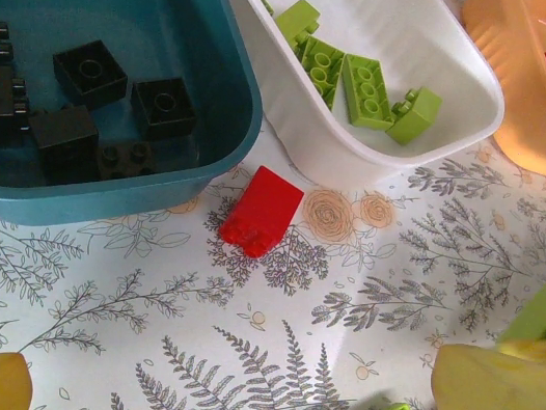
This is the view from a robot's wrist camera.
sideways and up-down end effector shift to the dark teal container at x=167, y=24: 4.3 cm to the left, then 7.3 cm up
measured fingertip distance to the red lego at x=256, y=223: 13.7 cm
the dark teal container depth value: 29.2 cm
